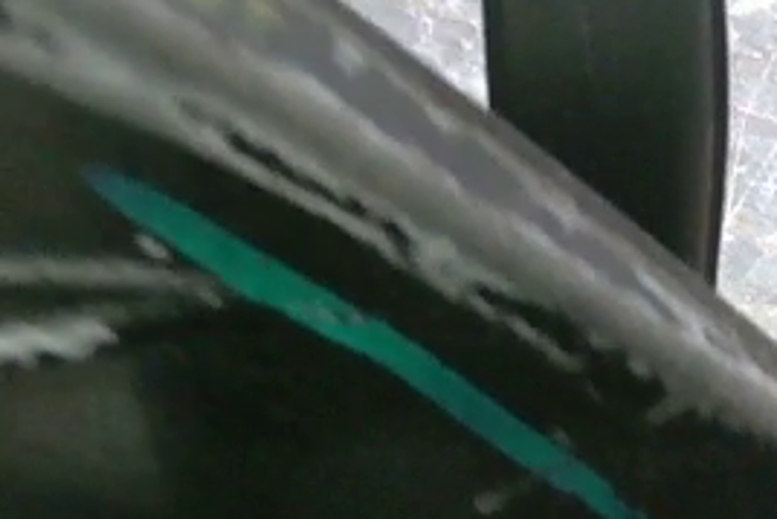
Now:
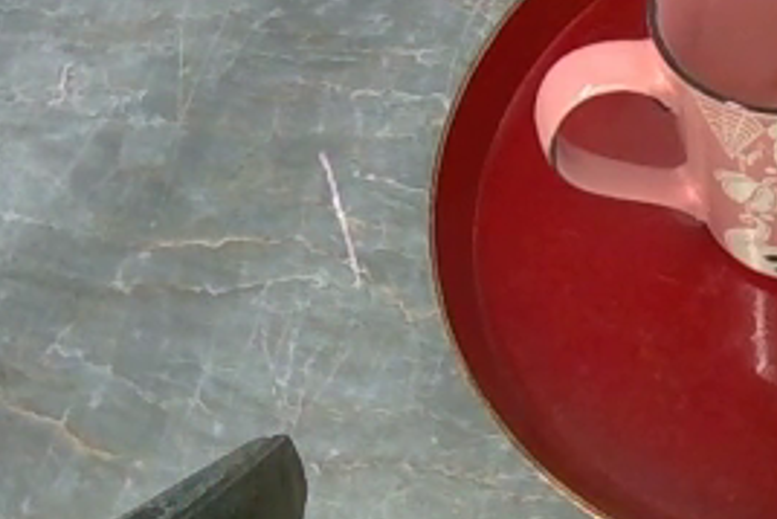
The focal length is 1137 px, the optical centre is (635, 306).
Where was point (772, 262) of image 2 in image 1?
out of view
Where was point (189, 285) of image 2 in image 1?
hidden
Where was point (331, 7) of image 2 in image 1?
out of view
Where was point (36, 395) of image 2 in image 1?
hidden
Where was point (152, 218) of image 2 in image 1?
hidden
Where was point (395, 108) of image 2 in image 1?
out of view
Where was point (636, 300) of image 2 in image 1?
out of view
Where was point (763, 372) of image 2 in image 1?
out of view
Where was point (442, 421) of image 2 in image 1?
out of view
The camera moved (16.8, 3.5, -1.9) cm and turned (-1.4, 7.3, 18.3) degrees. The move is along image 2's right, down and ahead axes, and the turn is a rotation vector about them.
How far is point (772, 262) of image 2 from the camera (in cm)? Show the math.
Match in image 1: out of view, so can't triangulate
Estimated depth ≈ 40.0 cm
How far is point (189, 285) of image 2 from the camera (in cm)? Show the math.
Match in image 1: hidden, so can't triangulate
Estimated depth ≈ 47.1 cm
